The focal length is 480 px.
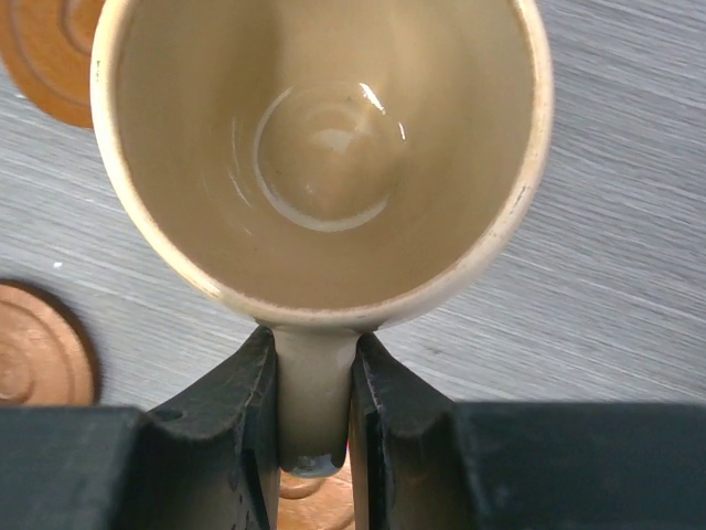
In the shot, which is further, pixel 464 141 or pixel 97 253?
pixel 97 253

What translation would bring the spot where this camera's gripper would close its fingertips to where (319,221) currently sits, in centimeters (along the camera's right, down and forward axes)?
(0.0, -3.5, 1.6)

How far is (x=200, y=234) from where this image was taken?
11.1cm

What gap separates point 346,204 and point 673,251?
0.18 m

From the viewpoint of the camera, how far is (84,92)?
0.23 meters

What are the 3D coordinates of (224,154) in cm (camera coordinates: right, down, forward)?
(-4.0, -3.4, 14.5)

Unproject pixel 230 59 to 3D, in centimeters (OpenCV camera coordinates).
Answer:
(-3.6, -5.9, 13.6)

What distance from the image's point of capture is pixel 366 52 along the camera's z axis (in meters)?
0.15

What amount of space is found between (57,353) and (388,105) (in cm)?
22.1

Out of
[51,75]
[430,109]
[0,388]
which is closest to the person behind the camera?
[430,109]

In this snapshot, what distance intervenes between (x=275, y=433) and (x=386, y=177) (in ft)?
0.30

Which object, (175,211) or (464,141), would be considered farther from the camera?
(464,141)

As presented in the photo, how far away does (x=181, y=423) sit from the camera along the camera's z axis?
6.8cm

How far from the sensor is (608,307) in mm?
254

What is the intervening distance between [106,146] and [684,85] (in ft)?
0.86

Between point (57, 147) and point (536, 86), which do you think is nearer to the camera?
point (536, 86)

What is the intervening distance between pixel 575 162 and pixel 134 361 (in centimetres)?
25.7

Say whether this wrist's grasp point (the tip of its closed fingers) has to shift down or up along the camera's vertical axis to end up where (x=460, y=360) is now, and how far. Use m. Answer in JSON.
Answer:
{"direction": "down", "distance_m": 0.031}

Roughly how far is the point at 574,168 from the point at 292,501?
23.3 cm

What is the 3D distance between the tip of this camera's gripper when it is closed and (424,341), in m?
0.12

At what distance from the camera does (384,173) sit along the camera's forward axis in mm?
164

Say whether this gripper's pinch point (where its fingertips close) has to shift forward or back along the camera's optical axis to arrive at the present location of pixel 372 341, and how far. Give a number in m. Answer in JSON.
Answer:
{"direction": "back", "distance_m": 0.030}

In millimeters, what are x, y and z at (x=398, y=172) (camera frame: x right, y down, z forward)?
(15, -31, 164)

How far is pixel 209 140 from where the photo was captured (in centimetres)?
13.6

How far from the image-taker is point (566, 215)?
24.7cm

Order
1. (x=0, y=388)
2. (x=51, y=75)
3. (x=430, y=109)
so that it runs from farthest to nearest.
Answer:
(x=0, y=388) > (x=51, y=75) > (x=430, y=109)

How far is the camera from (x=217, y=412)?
2.98 inches
